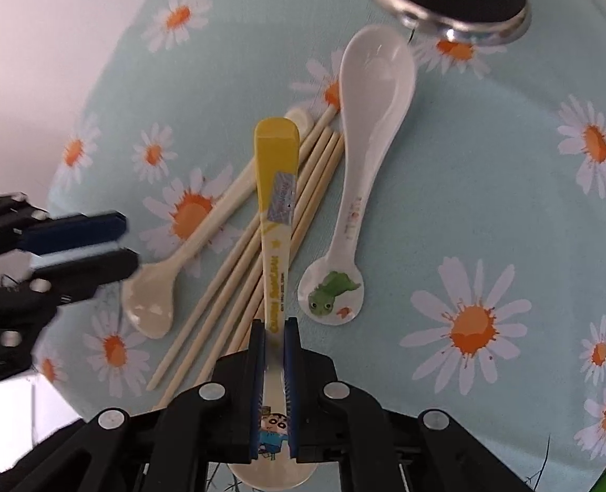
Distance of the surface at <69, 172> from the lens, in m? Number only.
0.201
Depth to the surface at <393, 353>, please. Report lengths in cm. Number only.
14.4
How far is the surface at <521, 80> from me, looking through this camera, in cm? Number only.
13.4
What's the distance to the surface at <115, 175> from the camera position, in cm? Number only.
18.8
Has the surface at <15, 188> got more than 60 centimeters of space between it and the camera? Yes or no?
Yes.
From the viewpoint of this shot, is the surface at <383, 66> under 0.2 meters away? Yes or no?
Yes.
